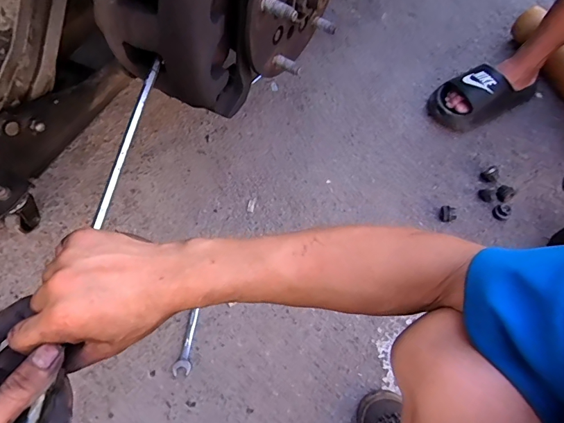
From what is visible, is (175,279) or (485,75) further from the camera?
(485,75)

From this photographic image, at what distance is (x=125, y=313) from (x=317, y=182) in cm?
58.0

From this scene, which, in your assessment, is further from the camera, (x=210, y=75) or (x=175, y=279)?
(x=210, y=75)

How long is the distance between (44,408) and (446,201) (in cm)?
74.2

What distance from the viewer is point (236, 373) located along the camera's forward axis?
0.65m

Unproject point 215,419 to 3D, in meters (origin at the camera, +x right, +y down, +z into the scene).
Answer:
(-0.104, 0.325, 0.621)

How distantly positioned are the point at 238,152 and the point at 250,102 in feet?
0.45

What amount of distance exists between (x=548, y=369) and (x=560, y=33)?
768mm

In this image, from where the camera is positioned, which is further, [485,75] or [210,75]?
[485,75]

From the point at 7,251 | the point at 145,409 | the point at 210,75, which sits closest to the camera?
the point at 210,75

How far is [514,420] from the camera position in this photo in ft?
0.81

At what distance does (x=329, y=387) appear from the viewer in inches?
25.28

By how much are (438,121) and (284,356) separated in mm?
595

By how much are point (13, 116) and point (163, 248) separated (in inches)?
22.51

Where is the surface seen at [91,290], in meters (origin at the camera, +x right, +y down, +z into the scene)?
(-0.130, 0.054, 0.271)

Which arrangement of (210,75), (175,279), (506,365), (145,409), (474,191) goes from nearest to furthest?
(506,365) < (175,279) < (210,75) < (145,409) < (474,191)

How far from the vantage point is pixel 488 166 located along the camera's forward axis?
0.84 m

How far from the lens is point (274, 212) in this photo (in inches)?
30.75

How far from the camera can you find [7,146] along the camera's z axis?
708 mm

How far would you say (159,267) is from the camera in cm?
29.9

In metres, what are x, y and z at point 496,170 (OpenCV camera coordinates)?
(0.440, -0.083, 0.817)

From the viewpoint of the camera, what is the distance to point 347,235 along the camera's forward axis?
0.33 metres

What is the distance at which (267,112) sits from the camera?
897 mm
